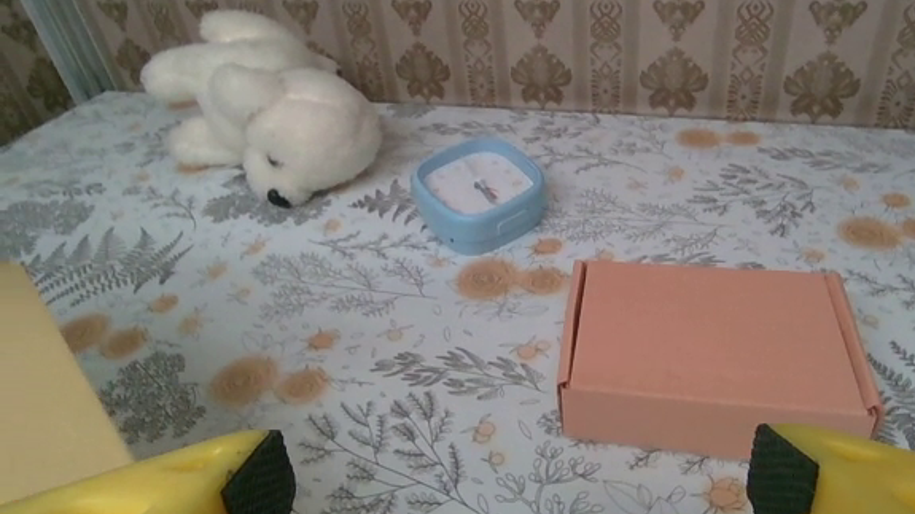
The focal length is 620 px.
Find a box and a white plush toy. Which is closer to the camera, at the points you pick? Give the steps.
Box: pixel (680, 358), depth ≈ 32.1 cm
White plush toy: pixel (242, 37), depth ≈ 58.6 cm
Compare the depths: 32.1 < 58.6
Closer to the camera: box
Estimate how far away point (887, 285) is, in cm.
41.0
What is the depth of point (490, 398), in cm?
36.3
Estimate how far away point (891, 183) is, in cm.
50.5
